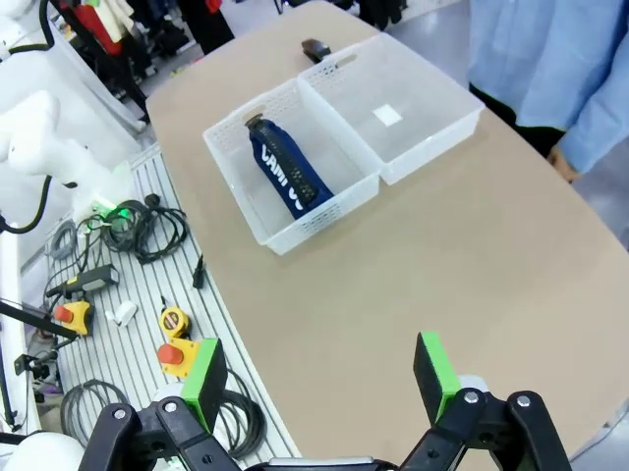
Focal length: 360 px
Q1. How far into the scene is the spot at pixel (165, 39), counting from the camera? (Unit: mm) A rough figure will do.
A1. Relative to the camera, the spot at pixel (165, 39) sits at a depth of 2576 millimeters.

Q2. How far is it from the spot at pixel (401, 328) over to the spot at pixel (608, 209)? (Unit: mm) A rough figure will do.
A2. The spot at pixel (401, 328) and the spot at pixel (608, 209) are 1536 millimeters apart.

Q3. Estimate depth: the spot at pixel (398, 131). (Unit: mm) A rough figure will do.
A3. As far as I can tell, the spot at pixel (398, 131) is 621 millimeters from the camera.

